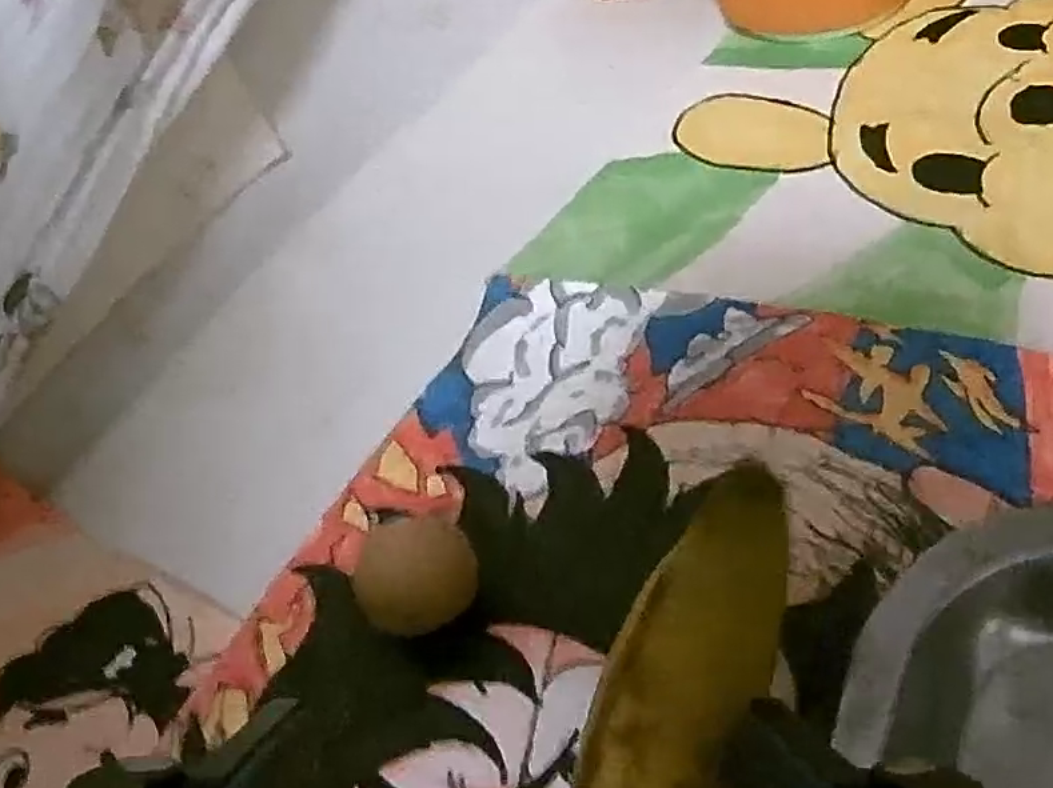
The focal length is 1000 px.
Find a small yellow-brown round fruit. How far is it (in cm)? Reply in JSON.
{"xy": [418, 574], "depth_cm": 21.7}
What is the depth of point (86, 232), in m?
0.293
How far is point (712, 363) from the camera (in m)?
0.241
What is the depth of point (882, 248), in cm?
25.1
